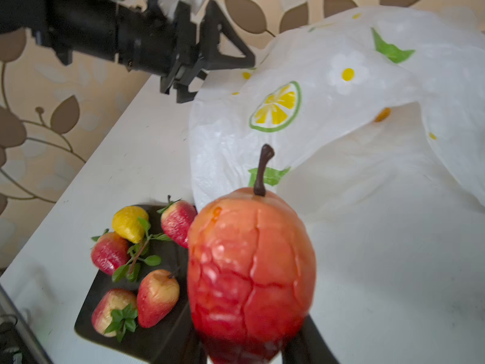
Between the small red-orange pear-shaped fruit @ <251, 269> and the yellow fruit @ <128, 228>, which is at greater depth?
The yellow fruit, by depth.

